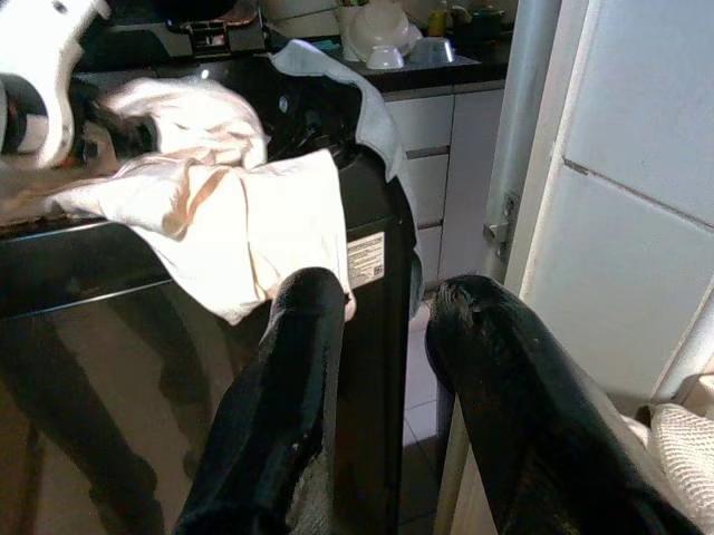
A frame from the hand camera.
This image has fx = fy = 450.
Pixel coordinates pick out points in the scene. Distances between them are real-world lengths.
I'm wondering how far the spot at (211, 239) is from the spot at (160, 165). about 65 millimetres
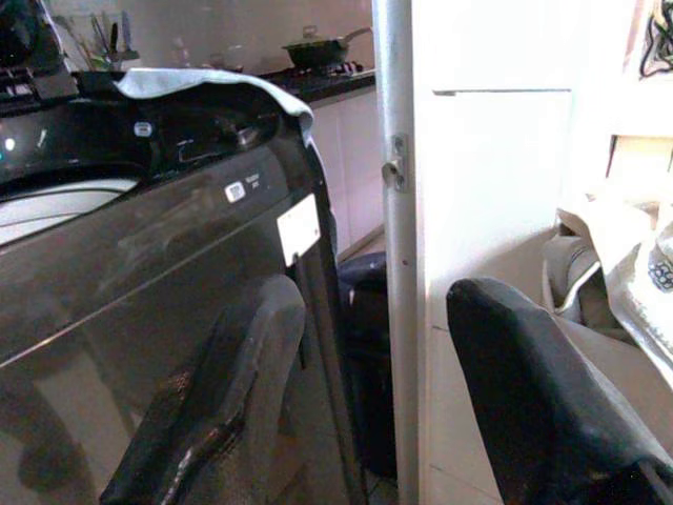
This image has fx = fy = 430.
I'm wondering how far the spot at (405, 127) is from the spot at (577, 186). about 170 millimetres
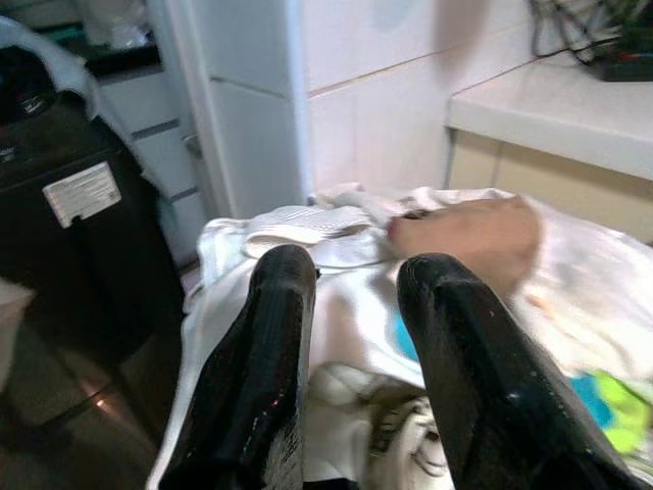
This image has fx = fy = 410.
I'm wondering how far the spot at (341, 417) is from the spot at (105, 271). about 392 millimetres
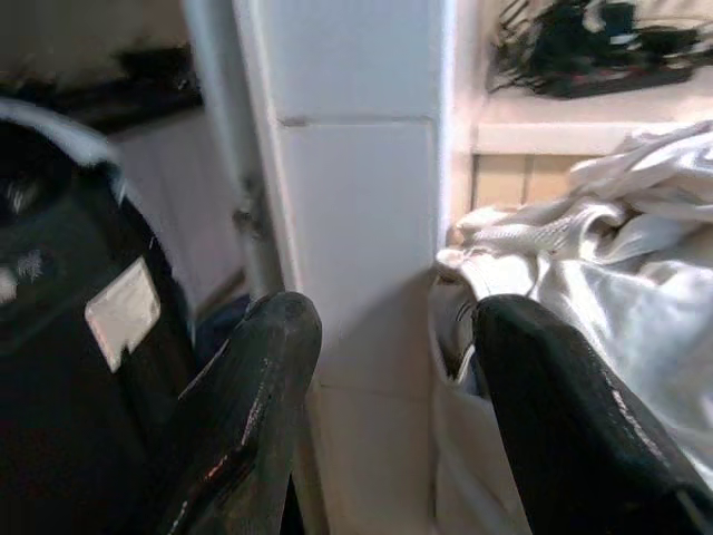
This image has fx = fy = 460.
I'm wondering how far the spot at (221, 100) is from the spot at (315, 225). about 123 millimetres
